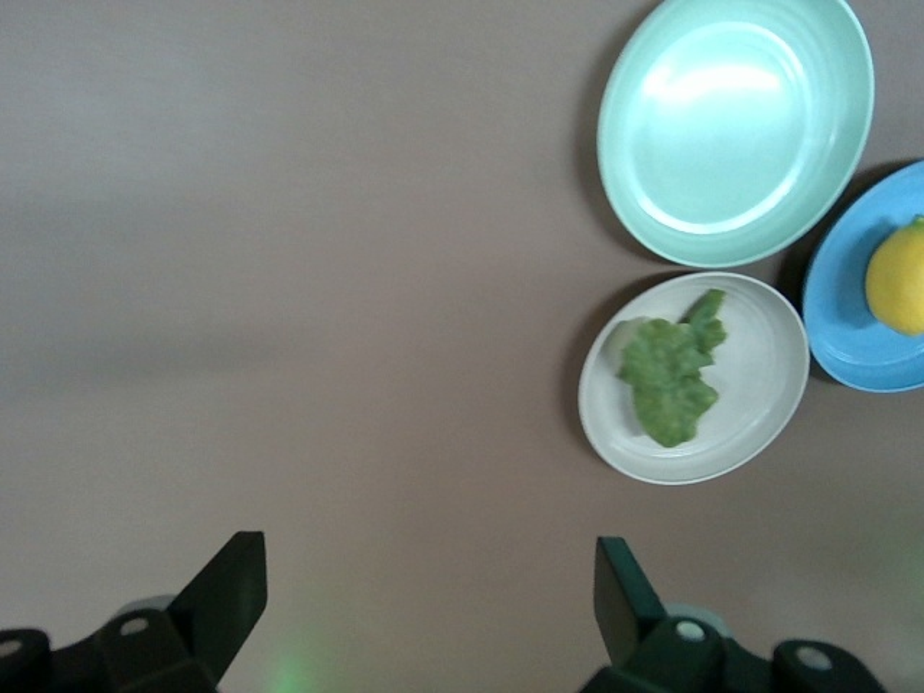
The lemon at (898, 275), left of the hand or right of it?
right

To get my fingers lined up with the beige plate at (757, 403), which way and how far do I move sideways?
26.9 cm right

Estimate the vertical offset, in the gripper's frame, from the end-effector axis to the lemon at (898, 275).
9.8 cm up

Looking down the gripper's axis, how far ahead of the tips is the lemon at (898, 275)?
26.5 cm

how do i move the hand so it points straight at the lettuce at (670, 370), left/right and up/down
17.1 cm right and 2.4 cm up

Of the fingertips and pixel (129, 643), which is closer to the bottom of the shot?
pixel (129, 643)

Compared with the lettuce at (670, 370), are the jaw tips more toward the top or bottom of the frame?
bottom

